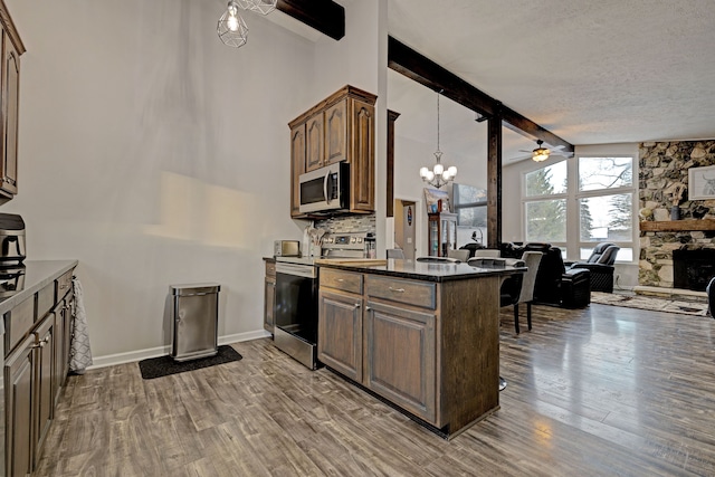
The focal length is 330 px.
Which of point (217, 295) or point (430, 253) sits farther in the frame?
point (430, 253)

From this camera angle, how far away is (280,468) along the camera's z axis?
1569mm

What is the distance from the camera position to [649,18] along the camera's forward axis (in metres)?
3.29

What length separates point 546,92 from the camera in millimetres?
5062

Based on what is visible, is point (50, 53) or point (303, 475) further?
point (50, 53)

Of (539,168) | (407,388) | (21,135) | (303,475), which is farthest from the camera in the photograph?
(539,168)

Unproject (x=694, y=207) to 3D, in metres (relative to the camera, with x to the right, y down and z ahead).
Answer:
(6.76, -0.63, 6.60)

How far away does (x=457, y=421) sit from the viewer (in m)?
1.82

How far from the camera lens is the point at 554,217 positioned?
8930 mm

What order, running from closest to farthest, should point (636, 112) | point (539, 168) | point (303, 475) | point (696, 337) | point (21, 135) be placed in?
1. point (303, 475)
2. point (21, 135)
3. point (696, 337)
4. point (636, 112)
5. point (539, 168)

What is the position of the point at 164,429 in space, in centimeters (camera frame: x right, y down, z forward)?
(-111, 110, 190)

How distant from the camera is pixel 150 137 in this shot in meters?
3.11

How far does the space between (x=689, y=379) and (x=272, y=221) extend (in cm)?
408

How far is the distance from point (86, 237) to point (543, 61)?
538cm

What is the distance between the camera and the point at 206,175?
343 cm

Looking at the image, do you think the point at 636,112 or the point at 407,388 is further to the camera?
the point at 636,112

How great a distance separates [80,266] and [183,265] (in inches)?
31.2

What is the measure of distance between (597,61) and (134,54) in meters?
5.16

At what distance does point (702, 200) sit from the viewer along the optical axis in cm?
650

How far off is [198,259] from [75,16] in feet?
7.60

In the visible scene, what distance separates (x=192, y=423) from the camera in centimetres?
196

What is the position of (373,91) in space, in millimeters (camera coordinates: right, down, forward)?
(162, -1476, 3293)

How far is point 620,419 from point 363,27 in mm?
3932
